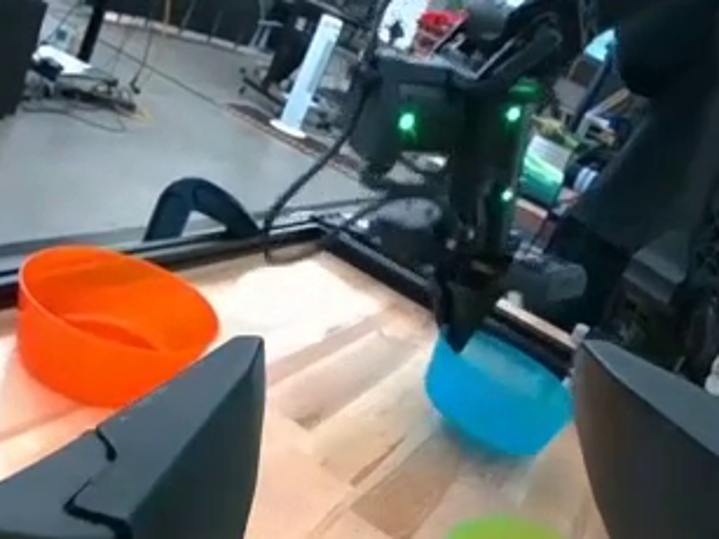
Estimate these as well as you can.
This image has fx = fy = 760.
<question>Say the depth of the spot at pixel <307, 64>.</question>
<answer>about 5.20 m</answer>
<question>Depth of the spot at pixel <45, 146> from the viewer?</question>
<answer>about 3.57 m</answer>
<question>Depth of the spot at pixel <181, 106> from the viewer?</question>
<answer>about 5.17 m</answer>
